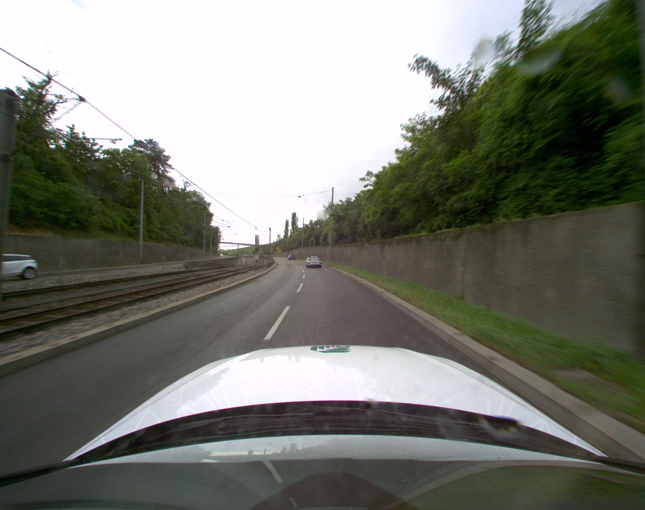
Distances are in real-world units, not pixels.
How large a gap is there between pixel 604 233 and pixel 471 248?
297cm

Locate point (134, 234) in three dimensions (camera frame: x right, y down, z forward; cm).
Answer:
(-2782, -265, 3496)

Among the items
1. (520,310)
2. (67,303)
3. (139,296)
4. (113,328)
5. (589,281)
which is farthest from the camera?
(139,296)

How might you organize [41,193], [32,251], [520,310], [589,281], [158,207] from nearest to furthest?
[589,281]
[520,310]
[32,251]
[41,193]
[158,207]

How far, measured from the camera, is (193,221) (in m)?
61.5

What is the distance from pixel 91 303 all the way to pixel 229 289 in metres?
4.60

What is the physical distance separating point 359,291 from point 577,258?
7231 mm

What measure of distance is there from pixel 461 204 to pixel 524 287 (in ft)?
17.6

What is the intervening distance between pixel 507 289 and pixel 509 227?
4.06 ft

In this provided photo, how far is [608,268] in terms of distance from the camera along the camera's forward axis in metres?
3.15

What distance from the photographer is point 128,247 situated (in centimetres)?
3019

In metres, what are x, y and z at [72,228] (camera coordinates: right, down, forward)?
(-26.16, -2.55, 24.81)

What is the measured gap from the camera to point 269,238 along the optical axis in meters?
37.6

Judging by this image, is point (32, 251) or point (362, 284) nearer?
point (362, 284)

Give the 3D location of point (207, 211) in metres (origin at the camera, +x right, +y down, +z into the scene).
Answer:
(-36.02, -12.60, 72.82)

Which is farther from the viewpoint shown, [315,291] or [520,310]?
[315,291]

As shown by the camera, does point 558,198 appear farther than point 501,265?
Yes

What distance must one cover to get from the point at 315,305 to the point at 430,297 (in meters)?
3.33

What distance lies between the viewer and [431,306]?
579 centimetres

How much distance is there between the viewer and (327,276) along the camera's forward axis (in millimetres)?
17195

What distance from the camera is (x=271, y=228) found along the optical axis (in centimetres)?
3782

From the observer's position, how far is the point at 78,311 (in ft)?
24.2

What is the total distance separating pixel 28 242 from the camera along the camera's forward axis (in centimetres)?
1889
